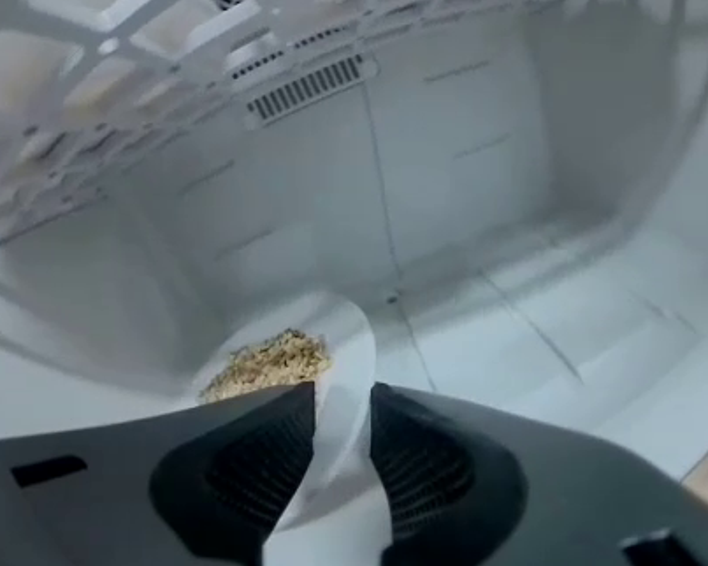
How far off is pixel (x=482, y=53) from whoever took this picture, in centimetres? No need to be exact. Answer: 14 centimetres.
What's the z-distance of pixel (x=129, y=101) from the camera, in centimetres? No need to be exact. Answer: 7 centimetres.
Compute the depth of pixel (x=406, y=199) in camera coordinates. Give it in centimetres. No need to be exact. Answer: 20 centimetres.
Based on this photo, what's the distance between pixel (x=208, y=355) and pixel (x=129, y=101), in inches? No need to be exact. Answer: 8 inches.
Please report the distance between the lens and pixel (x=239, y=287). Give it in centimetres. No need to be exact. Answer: 22 centimetres.
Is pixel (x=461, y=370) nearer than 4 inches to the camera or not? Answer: No.
